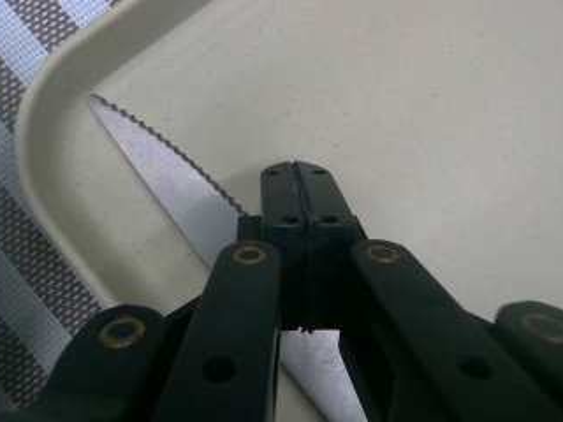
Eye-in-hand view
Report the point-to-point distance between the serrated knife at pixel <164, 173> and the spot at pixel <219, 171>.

0.016 m.

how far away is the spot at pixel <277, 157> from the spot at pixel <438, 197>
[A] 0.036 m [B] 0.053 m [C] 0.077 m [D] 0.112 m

B

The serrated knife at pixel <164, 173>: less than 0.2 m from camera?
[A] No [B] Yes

B

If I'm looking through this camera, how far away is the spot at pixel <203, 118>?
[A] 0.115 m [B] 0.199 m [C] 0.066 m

A

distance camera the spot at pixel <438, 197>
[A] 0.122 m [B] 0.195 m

A

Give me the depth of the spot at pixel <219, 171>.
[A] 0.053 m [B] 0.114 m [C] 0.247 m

B

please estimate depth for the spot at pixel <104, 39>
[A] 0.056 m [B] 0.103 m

B

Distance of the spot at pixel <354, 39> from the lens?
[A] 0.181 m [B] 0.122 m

B

